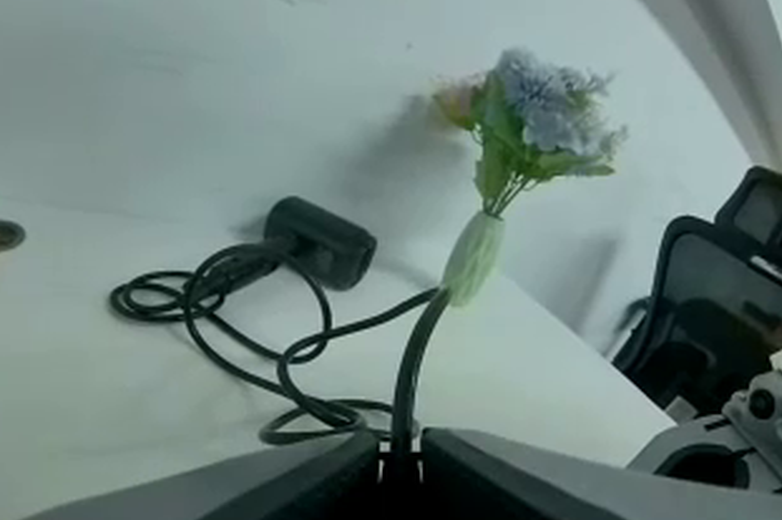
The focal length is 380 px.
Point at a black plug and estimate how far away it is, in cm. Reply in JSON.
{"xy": [323, 242], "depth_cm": 40.8}
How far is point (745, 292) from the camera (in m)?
0.645
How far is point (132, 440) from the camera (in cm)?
18.2
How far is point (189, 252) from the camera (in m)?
0.384
